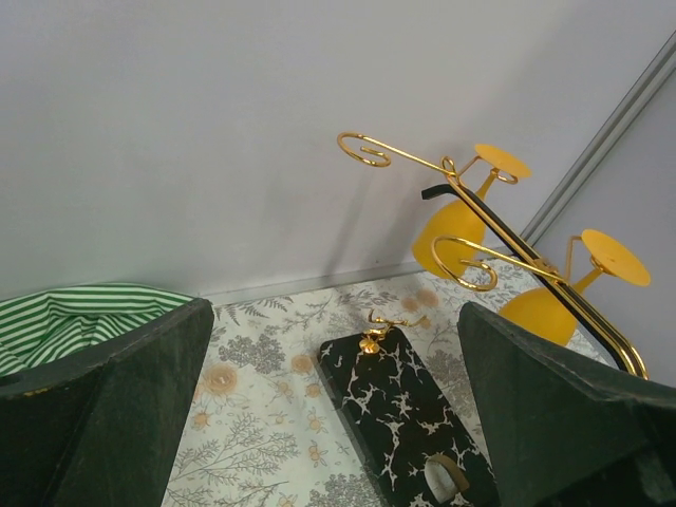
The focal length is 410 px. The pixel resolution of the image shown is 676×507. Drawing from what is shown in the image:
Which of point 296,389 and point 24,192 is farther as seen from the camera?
point 296,389

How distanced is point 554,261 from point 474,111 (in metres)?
0.439

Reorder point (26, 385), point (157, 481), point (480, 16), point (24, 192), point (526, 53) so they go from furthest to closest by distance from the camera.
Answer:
1. point (526, 53)
2. point (480, 16)
3. point (24, 192)
4. point (157, 481)
5. point (26, 385)

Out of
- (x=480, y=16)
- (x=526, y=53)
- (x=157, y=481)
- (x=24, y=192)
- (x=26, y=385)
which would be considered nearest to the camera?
(x=26, y=385)

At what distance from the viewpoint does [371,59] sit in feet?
1.394

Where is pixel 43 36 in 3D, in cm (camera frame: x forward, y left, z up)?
(30.2, 22.1, 16.6)

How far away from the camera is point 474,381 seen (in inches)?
5.23

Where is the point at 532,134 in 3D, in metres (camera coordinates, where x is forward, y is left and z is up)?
(0.630, -0.298, 0.193)

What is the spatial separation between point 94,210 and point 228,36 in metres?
0.227

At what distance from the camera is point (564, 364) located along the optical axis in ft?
0.291

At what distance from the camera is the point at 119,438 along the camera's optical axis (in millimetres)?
90

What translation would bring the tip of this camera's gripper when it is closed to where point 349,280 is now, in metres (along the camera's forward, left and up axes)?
(0.531, -0.018, -0.016)

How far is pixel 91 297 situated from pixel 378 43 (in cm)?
43.5

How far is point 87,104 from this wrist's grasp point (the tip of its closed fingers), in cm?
32.8

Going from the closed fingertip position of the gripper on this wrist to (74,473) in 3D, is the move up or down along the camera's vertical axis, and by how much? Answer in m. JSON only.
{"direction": "down", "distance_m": 0.021}

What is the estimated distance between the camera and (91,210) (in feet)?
1.392

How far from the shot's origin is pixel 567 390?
0.079m

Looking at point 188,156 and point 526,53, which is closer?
point 188,156

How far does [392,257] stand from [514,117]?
0.292m

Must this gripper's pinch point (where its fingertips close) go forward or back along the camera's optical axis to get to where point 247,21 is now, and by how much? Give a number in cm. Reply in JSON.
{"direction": "forward", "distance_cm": 20.1}

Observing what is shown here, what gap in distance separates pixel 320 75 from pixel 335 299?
1.098 ft

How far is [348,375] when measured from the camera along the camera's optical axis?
0.527 meters

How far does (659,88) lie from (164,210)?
0.744m

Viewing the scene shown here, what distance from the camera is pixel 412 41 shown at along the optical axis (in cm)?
42.8

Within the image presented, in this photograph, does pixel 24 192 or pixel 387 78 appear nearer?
pixel 24 192

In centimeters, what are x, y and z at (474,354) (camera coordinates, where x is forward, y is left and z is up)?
(13.3, -4.4, -3.1)

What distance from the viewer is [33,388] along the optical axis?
70 mm
